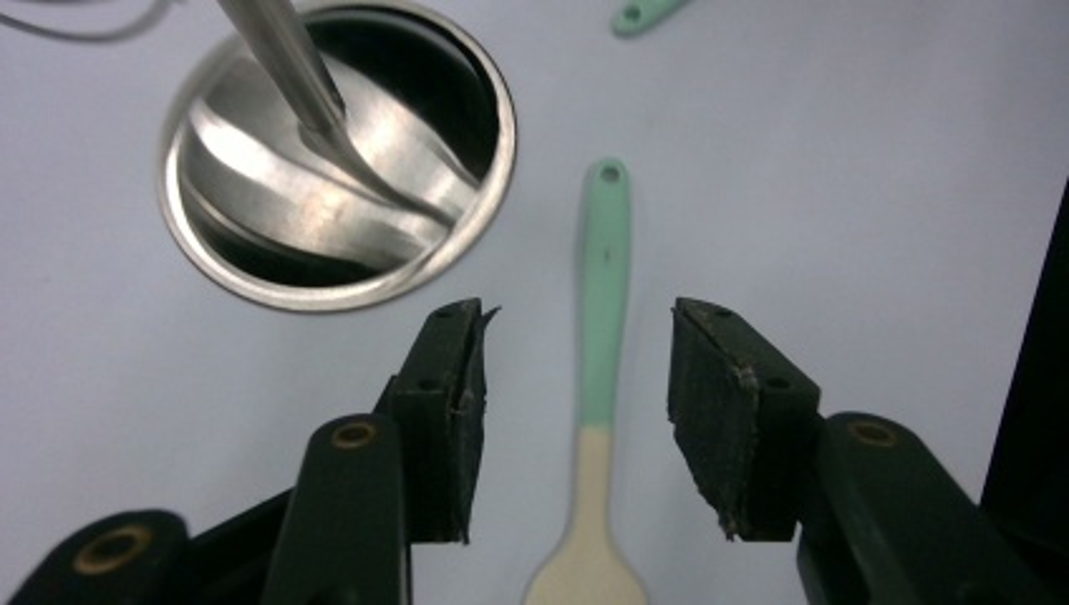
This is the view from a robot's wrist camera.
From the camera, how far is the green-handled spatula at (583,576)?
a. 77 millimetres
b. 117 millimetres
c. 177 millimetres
c.
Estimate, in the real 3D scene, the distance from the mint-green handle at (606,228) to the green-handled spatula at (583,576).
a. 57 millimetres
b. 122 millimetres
b.
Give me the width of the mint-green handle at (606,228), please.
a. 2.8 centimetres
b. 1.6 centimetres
b.
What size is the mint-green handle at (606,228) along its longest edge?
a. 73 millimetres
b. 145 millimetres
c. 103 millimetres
c.
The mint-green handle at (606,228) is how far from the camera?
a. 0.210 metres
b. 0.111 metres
a.
